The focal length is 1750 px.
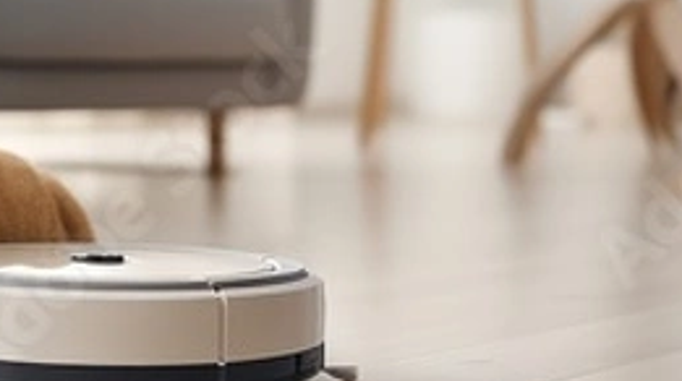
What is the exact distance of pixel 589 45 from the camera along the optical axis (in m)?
3.56

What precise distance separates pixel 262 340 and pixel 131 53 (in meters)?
1.78

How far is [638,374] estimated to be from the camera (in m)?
1.36

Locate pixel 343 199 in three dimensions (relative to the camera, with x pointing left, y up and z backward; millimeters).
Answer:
(-4, -14, -2776)

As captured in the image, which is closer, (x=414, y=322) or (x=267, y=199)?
(x=414, y=322)

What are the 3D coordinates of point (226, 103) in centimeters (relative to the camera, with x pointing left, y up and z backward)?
(21, 16, -315)

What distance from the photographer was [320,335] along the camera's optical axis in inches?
49.1

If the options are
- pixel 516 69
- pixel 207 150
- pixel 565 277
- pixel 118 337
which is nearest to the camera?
pixel 118 337

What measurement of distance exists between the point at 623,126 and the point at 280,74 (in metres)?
2.03

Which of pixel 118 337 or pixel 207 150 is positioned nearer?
pixel 118 337

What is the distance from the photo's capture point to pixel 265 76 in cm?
320

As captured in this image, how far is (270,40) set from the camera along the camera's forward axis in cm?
317

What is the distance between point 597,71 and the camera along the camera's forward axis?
16.9 ft

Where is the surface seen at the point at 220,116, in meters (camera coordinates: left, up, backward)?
(0.22, 0.14, -3.23)

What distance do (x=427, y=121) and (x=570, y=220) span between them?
2.82m

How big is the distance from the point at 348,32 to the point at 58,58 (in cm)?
292

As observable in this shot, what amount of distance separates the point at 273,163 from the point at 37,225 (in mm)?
2140

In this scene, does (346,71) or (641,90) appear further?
(346,71)

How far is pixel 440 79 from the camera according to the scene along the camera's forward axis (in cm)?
554

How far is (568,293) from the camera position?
5.93ft

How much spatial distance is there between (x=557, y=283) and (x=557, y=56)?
1.77 meters

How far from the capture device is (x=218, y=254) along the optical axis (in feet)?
4.39

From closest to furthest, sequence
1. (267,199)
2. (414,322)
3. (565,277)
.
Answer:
(414,322) → (565,277) → (267,199)
